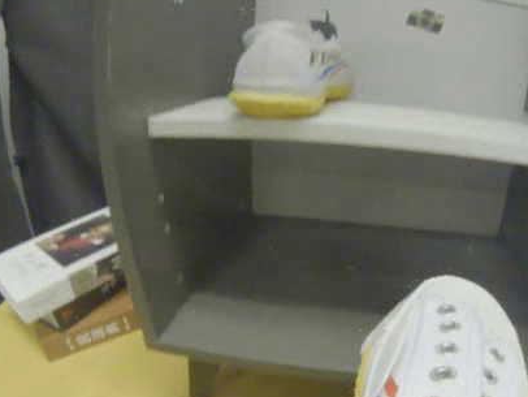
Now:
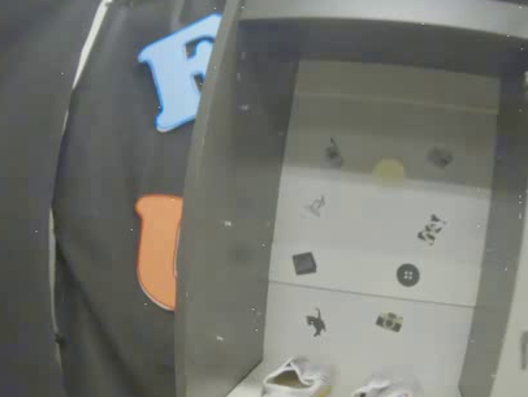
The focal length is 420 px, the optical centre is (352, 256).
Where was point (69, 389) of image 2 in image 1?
[35, 220]
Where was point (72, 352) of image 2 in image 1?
[33, 174]
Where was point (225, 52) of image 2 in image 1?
out of view
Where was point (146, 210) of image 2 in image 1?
out of view
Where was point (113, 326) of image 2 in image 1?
[75, 124]
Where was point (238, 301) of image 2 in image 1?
out of view
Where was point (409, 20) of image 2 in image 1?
out of view
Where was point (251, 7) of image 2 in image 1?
out of view
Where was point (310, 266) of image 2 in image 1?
out of view
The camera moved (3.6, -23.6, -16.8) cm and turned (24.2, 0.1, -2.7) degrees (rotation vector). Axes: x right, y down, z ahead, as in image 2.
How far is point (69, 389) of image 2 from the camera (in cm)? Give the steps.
Same point in image 1: (35, 220)
Lens distortion: too large to triangulate
Estimated depth ≈ 96.2 cm
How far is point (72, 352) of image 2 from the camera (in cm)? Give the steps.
Same point in image 1: (33, 174)
Lens distortion: too large to triangulate
Estimated depth ≈ 95.2 cm
